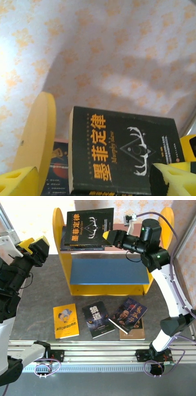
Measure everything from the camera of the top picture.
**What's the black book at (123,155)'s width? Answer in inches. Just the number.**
5.6

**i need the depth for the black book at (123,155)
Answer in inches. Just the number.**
11.5

